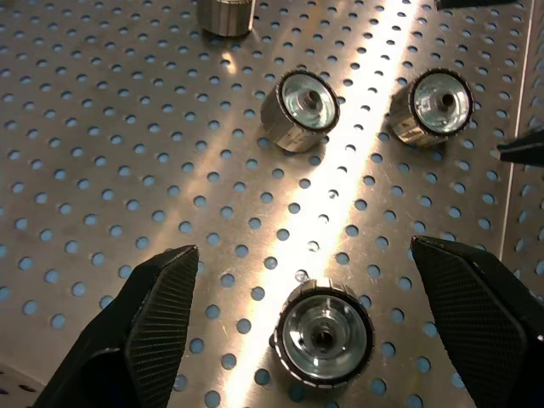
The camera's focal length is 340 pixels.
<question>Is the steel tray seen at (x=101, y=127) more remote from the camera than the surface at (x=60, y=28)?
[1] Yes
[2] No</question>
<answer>2</answer>
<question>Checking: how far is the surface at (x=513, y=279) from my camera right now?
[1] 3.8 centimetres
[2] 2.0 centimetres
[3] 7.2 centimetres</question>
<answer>3</answer>
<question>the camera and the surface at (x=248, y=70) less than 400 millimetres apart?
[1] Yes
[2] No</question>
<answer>1</answer>
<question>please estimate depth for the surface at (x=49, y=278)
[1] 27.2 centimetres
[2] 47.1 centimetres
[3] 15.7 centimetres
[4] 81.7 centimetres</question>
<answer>3</answer>
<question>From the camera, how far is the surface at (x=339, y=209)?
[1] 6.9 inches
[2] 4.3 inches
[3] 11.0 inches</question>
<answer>1</answer>
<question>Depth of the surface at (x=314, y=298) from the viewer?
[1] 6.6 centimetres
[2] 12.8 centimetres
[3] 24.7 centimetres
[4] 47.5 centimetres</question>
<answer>2</answer>
